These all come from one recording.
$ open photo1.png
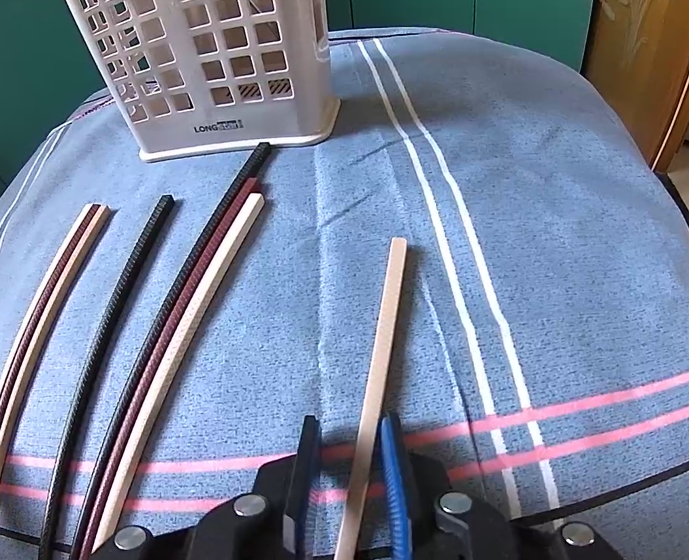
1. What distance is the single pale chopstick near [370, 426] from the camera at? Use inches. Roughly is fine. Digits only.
5
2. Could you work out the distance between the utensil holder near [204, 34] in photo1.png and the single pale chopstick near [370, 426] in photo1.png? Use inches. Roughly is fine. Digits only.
8
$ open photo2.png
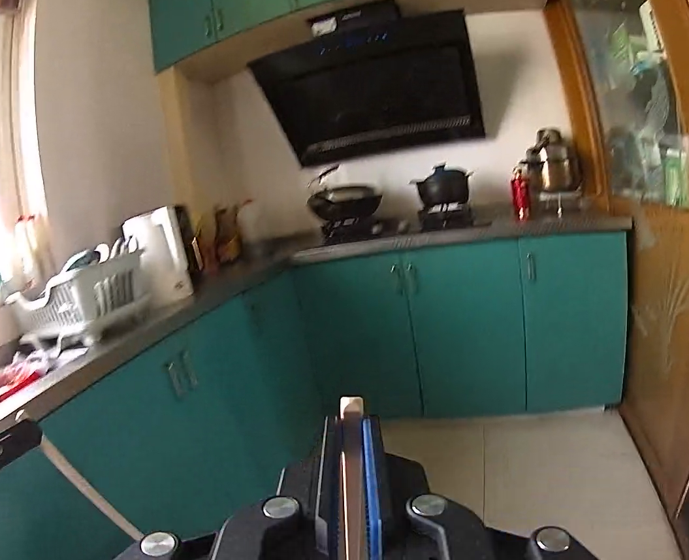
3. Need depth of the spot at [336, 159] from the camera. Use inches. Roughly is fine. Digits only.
74
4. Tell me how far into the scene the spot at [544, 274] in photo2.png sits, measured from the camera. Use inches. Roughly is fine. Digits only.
52
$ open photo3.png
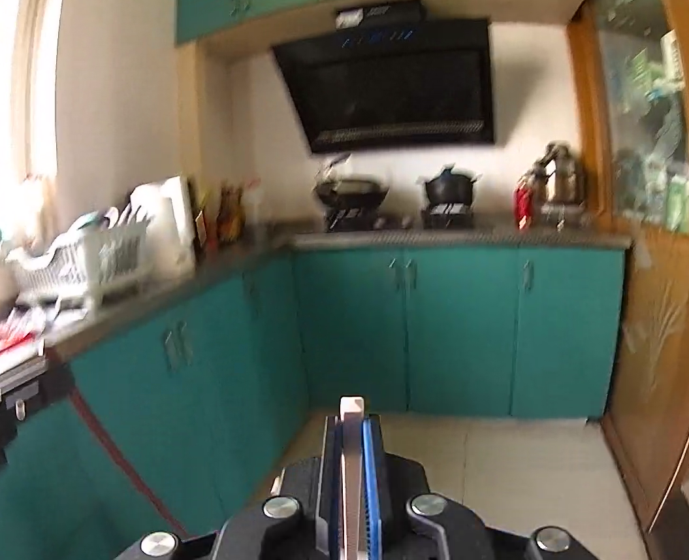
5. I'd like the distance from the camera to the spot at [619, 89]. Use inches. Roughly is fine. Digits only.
46
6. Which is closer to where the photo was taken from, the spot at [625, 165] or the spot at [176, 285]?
spot at [176, 285]
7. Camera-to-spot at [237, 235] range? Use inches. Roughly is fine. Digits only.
70
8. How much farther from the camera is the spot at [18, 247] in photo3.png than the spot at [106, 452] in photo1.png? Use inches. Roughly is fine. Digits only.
34
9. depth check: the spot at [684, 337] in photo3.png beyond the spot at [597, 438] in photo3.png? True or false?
false
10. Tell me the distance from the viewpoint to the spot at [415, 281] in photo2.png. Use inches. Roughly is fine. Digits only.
57
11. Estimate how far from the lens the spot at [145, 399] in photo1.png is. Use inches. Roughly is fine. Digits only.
5
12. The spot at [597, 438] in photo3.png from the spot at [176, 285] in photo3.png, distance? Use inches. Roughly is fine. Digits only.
64
